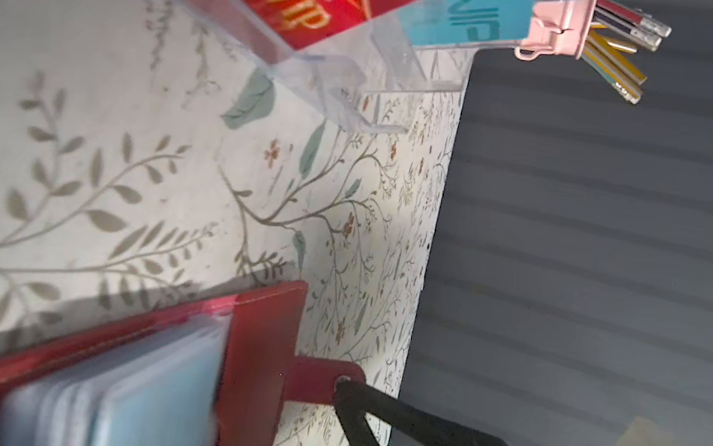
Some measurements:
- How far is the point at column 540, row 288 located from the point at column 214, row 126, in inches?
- In the real scene, the point at column 540, row 288 and the point at column 214, row 126 are separated by 25.8 in, point to point.
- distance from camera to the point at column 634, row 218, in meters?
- The point at column 634, row 218 sits 0.702 m from the camera.
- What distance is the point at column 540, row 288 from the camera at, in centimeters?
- Looking through the camera, the point at column 540, row 288 is about 72.5 cm away.
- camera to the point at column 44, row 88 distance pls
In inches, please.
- In this image, the depth of the point at column 44, row 88 is roughly 3.6 in.
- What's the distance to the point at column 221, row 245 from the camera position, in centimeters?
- From the viewpoint of this photo, the point at column 221, row 245 is 16.7 cm away.
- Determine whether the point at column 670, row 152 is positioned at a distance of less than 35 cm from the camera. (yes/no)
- no
